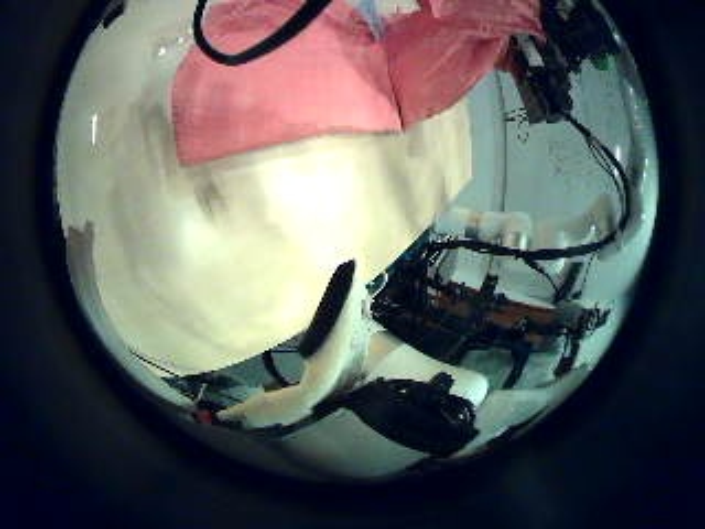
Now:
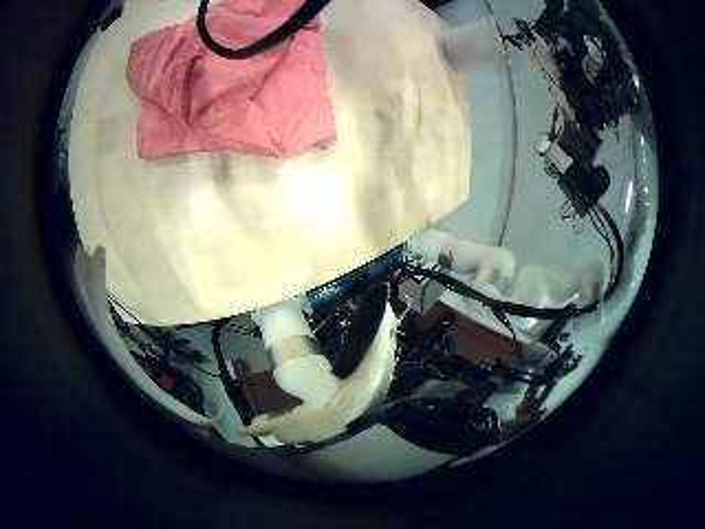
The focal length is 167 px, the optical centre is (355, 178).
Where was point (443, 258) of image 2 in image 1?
[469, 231]
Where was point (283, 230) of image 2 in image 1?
[343, 225]
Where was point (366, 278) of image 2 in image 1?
[403, 265]
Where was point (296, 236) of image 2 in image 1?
[355, 230]
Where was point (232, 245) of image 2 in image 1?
[291, 255]
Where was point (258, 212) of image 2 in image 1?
[319, 209]
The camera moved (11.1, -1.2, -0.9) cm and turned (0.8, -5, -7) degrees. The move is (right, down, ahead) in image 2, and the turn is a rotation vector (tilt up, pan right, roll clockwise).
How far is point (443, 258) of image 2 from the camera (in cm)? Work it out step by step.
Same point in image 1: (469, 231)
Lens distortion: too large to triangulate
Depth by eye: about 40.0 cm
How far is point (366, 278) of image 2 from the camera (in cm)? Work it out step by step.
Same point in image 1: (403, 265)
Lens distortion: too large to triangulate
Depth by eye: about 43.3 cm
